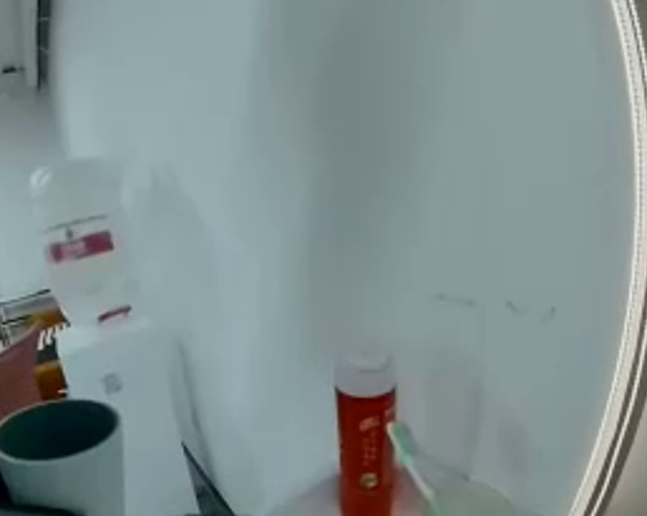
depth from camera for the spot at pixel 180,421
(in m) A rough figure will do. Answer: 1.33 meters
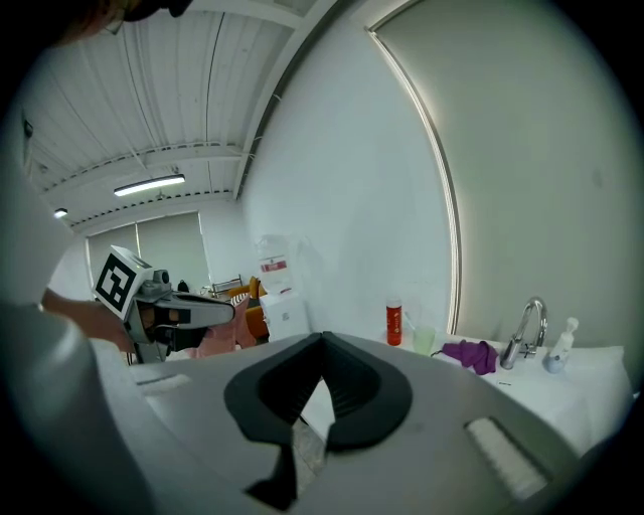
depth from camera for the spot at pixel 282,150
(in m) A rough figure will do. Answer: 1.23 meters
